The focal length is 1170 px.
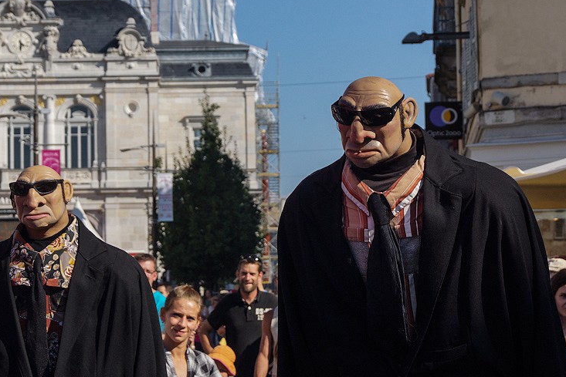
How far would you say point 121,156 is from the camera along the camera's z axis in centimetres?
6260

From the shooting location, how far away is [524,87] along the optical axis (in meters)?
17.8

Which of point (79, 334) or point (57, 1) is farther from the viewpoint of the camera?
point (57, 1)

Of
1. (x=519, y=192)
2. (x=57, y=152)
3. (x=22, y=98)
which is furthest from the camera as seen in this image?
(x=22, y=98)

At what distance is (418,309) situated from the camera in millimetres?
3371

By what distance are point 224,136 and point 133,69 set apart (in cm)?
620

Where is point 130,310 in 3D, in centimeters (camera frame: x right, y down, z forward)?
(-69, 55, 527)

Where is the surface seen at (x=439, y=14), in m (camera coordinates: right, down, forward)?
(5.03, -5.60, 37.77)

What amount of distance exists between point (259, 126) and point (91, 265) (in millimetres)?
72403

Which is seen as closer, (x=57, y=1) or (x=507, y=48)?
(x=507, y=48)

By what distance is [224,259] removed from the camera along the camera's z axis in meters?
50.1

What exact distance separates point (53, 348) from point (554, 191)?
6.33 metres

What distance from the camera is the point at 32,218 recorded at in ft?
17.0

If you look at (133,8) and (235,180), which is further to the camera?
(133,8)

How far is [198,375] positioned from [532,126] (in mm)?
12383

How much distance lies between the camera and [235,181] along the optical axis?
50429mm

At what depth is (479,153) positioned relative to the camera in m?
18.4

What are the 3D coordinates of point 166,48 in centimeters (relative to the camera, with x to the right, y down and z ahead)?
(-652, -781, 6534)

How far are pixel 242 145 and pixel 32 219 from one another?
5951 cm

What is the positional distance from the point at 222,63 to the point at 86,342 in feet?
200

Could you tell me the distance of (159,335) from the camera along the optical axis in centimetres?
549

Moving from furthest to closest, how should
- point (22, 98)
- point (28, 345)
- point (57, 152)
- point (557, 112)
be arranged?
point (22, 98)
point (57, 152)
point (557, 112)
point (28, 345)

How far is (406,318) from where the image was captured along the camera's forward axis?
337 cm
